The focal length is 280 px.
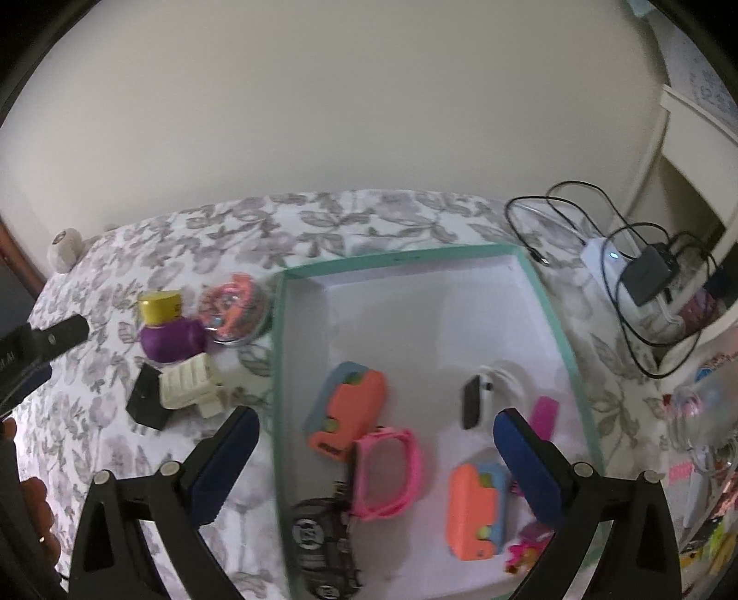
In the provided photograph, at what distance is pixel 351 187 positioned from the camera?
382 millimetres

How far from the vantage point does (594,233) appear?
0.304 meters

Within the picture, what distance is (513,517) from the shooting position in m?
0.152

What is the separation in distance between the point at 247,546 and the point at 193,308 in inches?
9.58

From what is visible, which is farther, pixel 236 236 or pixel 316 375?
pixel 236 236

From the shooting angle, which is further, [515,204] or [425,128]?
[515,204]

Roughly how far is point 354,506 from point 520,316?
0.209 metres

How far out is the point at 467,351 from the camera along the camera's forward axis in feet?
0.733

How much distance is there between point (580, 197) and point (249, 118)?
1.700 ft

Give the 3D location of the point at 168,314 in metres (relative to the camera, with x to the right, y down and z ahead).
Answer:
(-0.183, -0.010, 0.205)

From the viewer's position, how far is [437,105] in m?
0.273

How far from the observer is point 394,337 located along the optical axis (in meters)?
0.234

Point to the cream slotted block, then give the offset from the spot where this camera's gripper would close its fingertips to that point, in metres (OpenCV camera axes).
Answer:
(189,381), offset (-0.139, 0.005, 0.048)

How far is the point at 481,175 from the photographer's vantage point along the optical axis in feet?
1.139

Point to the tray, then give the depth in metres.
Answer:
(279, 369), 0.204 metres

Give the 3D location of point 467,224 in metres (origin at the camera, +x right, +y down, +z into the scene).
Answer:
(0.112, -0.120, 0.311)

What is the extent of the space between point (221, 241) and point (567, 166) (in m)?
0.507

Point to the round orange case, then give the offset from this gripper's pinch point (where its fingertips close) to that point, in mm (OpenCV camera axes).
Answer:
(235, 307), offset (-124, -53, 102)

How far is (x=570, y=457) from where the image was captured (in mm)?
168

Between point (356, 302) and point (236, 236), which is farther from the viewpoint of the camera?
point (236, 236)
